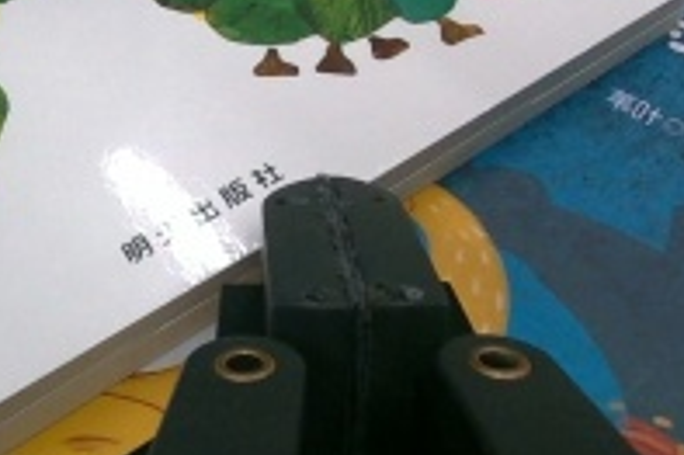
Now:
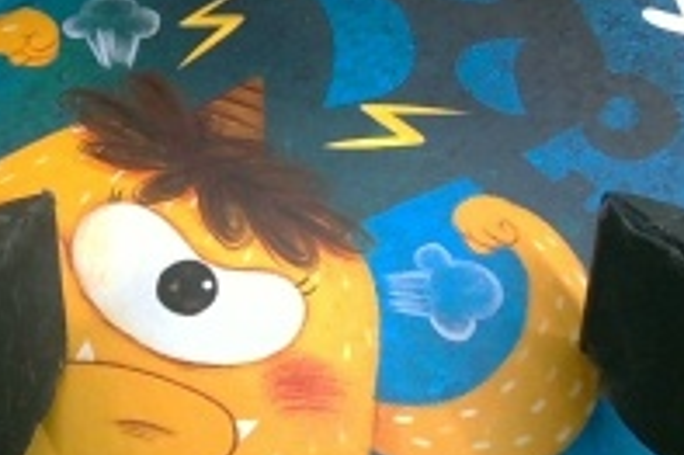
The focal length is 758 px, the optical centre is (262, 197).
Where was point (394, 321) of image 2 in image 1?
hidden
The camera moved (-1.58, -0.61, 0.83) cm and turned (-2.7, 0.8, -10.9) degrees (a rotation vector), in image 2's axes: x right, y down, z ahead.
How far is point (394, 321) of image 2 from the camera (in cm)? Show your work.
In image 1: hidden, so can't triangulate
Depth by eye: about 10.6 cm
